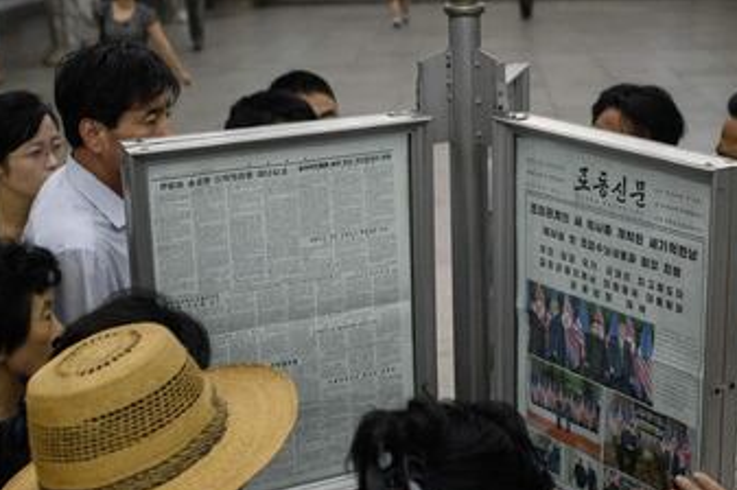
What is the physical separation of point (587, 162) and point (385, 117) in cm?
43

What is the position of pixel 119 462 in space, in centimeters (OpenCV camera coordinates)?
(-31, 27, 152)

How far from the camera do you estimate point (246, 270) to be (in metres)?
2.20

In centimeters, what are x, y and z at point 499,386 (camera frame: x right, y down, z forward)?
(25, 27, 222)

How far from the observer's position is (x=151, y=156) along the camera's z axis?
2.09 metres

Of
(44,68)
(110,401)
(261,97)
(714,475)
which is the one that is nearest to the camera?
(110,401)

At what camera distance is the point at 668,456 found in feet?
6.20

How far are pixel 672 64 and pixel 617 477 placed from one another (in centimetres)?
1065

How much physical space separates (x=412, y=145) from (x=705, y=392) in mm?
748

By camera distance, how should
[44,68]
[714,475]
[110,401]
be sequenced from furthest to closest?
[44,68] > [714,475] > [110,401]

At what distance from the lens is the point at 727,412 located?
1.78 m

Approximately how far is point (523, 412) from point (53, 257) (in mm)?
1029

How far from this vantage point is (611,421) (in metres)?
1.99

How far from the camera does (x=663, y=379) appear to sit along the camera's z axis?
186 centimetres

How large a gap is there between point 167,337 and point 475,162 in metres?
0.83

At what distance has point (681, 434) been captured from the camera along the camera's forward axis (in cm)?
185

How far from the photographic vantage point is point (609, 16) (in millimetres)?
16757

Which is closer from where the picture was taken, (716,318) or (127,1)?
(716,318)

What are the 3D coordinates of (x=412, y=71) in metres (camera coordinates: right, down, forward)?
(0.44, -1.75, 11.66)

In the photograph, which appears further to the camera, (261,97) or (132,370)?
(261,97)

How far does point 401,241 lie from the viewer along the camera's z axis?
7.51 ft

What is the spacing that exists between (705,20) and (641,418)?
1514cm

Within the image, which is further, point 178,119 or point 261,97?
point 178,119
